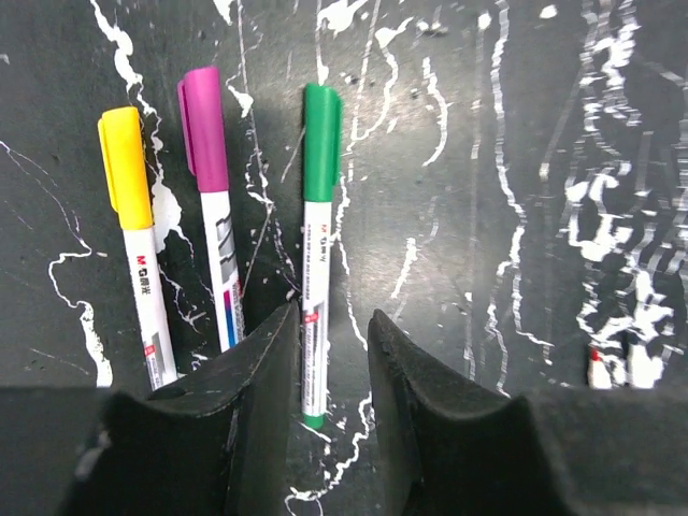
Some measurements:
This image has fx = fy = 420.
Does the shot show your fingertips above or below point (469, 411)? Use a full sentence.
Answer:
In the shot, the fingertips are above point (469, 411).
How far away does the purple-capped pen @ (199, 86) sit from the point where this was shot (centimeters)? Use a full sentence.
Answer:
From where the picture was taken, the purple-capped pen @ (199, 86) is about 14.1 centimetres away.
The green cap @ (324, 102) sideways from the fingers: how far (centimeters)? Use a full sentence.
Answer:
Lining my fingers up with the green cap @ (324, 102) takes a sideways move of 0.3 centimetres left.
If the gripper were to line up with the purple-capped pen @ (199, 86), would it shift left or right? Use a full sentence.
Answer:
From the hand's current position, the purple-capped pen @ (199, 86) is to the left.
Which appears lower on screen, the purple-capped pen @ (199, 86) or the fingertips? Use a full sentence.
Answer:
In the frame, the fingertips appear lower than the purple-capped pen @ (199, 86).
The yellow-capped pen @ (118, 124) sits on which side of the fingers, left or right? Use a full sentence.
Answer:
The side of the gripper that the yellow-capped pen @ (118, 124) is on is the left.
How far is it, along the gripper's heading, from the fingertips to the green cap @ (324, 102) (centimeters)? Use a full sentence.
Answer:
The axial distance from the jaws to the green cap @ (324, 102) is 5.6 centimetres.
